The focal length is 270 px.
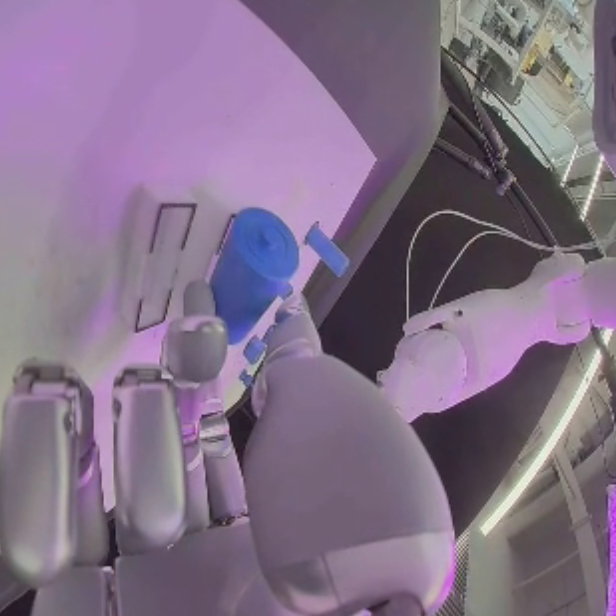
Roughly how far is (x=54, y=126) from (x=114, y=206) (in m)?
0.035

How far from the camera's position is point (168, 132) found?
85mm

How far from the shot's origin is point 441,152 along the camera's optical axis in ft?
2.133

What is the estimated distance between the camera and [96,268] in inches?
3.35

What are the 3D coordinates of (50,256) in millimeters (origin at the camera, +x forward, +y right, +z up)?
(64, -85, 19)

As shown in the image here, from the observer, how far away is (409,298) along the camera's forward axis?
727 mm

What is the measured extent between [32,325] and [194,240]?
0.250 ft

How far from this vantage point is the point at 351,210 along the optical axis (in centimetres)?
35.2

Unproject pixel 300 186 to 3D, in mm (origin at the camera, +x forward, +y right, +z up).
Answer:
(193, -4, 71)

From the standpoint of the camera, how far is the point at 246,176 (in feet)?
0.454

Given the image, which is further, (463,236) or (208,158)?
(463,236)

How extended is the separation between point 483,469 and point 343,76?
3.901 ft

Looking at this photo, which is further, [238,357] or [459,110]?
[459,110]

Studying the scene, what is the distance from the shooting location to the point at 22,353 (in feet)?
0.214

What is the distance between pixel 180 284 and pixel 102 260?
4.1 cm

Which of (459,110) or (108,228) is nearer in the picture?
(108,228)

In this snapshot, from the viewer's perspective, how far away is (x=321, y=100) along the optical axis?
15.8cm

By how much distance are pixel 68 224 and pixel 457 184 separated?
0.784 m

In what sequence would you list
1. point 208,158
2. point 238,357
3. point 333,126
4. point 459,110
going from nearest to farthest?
1. point 208,158
2. point 333,126
3. point 238,357
4. point 459,110

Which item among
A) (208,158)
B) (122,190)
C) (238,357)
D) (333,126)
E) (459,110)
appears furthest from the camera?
(459,110)

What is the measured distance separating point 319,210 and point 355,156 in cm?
5.8

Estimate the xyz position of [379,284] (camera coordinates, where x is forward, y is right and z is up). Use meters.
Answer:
(0.739, 0.197, 0.055)

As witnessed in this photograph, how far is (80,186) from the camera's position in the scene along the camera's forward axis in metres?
0.064
